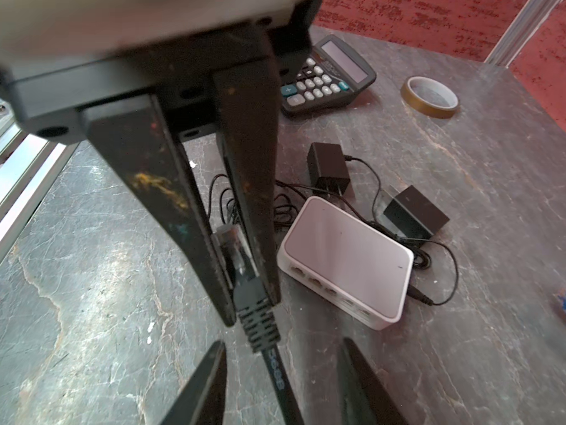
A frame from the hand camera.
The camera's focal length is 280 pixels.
If someone said the camera shows the calculator on the gripper's right, would you disagree or agree? agree
If this photo were rotated 180 degrees, which would then sit nearer the top edge, the black adapter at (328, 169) or the calculator? the black adapter
